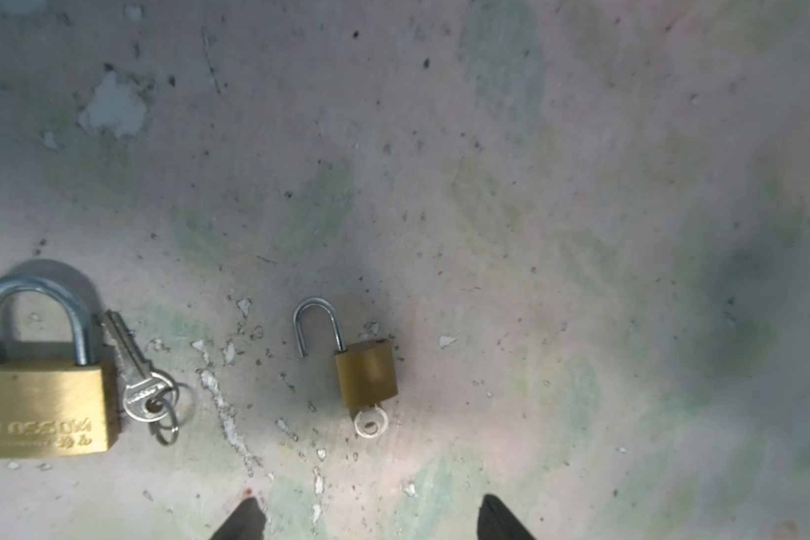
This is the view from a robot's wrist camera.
Q1. Split the photo with one vertical cut so the large shut brass padlock seen at (x=38, y=401) and the small brass padlock seen at (x=365, y=375) land in different parts: is the small brass padlock seen at (x=365, y=375) in the right or left part?
A1. right

Q2. Which side of the key seen at (x=372, y=421) needs a block so the large shut brass padlock seen at (x=38, y=401) can't slide sideways into it, right or left, from the camera's view?
A2. left

